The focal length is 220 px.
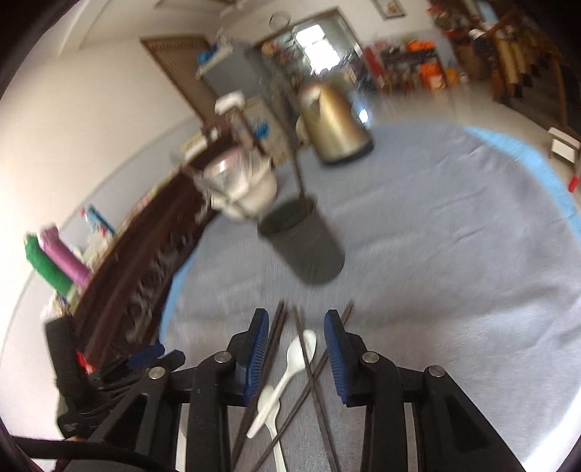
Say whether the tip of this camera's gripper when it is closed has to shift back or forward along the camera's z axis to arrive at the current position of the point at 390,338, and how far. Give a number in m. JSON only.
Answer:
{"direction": "forward", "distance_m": 0.071}

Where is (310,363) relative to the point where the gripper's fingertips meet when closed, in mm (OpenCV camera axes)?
(17, 82, 97)

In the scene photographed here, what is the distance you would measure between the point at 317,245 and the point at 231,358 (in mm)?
188

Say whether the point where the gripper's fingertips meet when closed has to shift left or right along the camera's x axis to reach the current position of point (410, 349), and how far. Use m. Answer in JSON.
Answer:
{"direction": "right", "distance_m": 0.112}

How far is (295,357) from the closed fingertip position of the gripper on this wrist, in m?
0.134

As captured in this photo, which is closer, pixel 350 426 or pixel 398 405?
pixel 398 405

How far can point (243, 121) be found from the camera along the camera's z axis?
135.5 centimetres

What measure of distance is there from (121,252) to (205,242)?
0.789 ft

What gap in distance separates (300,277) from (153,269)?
0.428 meters

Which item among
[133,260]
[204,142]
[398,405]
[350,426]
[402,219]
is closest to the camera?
[398,405]

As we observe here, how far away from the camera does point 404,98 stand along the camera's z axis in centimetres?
250.9

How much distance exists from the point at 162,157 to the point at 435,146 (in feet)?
6.505

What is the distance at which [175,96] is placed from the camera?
170.4 cm

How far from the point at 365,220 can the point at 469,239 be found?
0.537 ft

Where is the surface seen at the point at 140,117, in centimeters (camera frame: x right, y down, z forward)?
(-136.8, -123.3, 133.9)

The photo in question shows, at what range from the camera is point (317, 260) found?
0.860ft

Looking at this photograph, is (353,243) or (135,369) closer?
(135,369)

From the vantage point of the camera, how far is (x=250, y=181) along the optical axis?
0.469 metres

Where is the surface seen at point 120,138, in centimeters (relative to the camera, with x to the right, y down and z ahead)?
(-138.1, -92.7, 117.2)

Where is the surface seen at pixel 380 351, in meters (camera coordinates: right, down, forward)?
(0.086, 0.096, 0.197)

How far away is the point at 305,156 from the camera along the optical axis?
65.0 centimetres

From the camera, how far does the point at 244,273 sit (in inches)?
15.67

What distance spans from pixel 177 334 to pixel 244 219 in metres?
0.317

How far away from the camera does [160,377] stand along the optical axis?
6.4 centimetres

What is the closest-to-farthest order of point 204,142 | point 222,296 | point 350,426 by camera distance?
point 350,426 < point 222,296 < point 204,142

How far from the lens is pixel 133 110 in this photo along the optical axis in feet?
4.116

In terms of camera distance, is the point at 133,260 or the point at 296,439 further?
the point at 133,260
